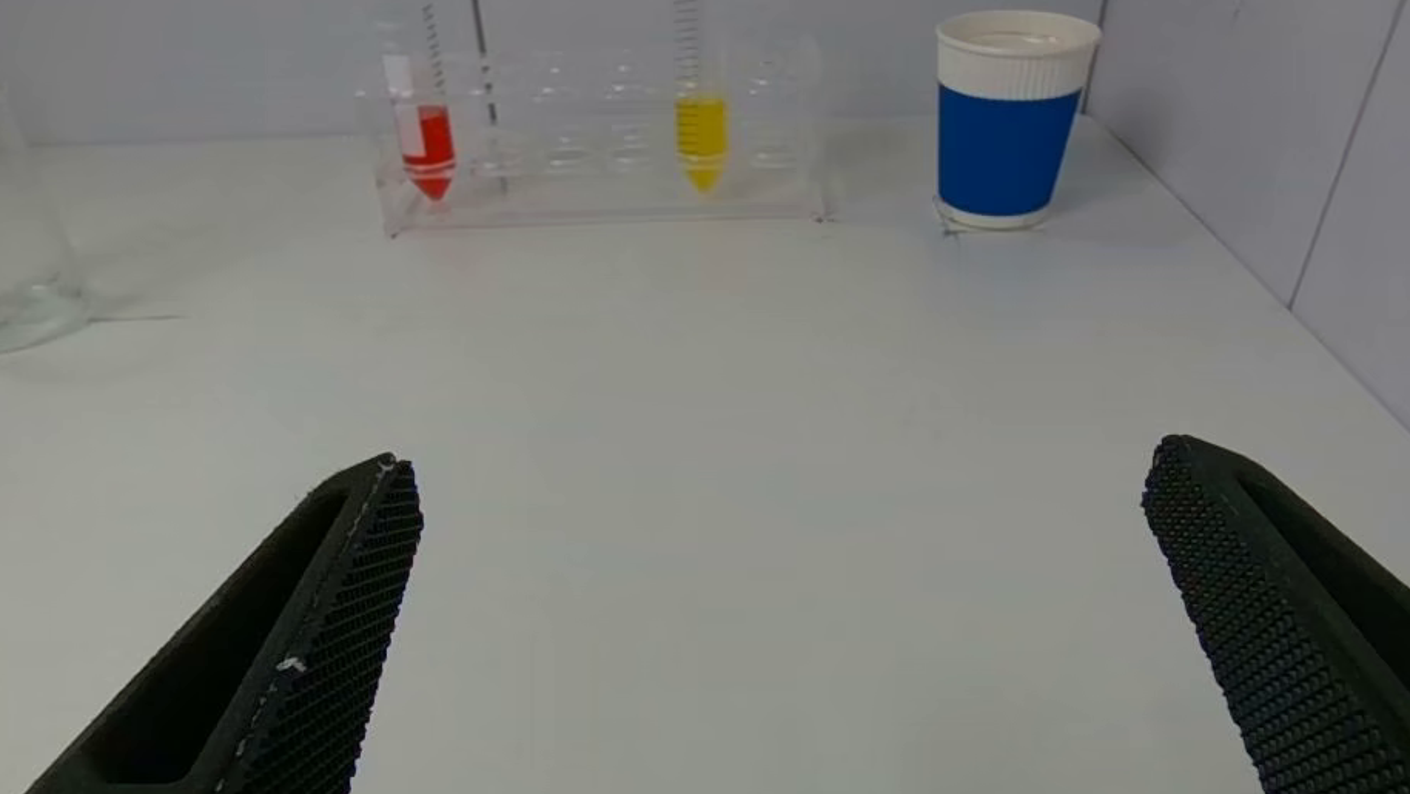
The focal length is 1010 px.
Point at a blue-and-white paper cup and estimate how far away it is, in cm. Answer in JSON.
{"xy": [1016, 56], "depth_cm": 45.6}
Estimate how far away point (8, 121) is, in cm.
41.7
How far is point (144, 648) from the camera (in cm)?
30.3
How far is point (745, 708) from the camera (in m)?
0.279
